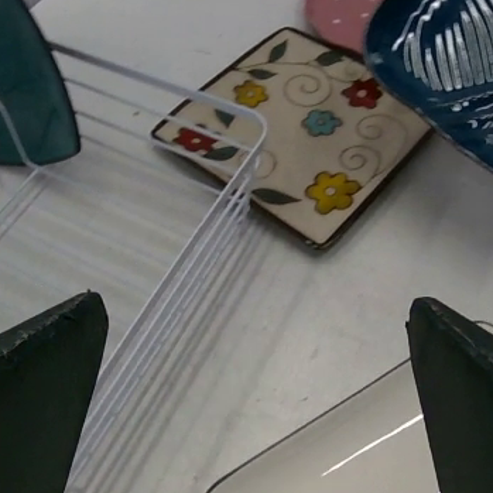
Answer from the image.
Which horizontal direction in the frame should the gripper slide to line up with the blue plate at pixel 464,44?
Right
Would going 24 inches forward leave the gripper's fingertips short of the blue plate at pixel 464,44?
No
